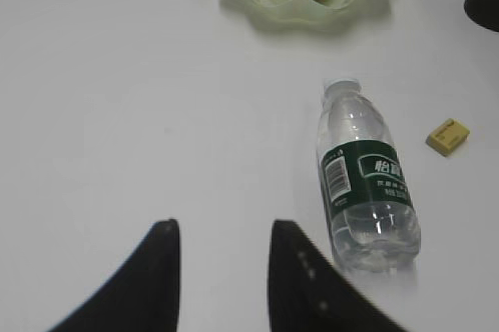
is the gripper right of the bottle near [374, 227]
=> No
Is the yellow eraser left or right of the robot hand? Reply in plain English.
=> Horizontally, the yellow eraser is offset from the gripper to the right.
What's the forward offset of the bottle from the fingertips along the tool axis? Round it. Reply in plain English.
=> Depth-wise, along the approach, the bottle lies in front of the fingers by 8 inches.
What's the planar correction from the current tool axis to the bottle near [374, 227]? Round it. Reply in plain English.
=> The in-plane displacement from the gripper axis to the bottle near [374, 227] amounts to 4 inches to the right and 4 inches down.
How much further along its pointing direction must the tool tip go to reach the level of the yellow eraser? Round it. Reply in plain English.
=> For the fingertips to be even with the yellow eraser, the arm must advance 12 inches.
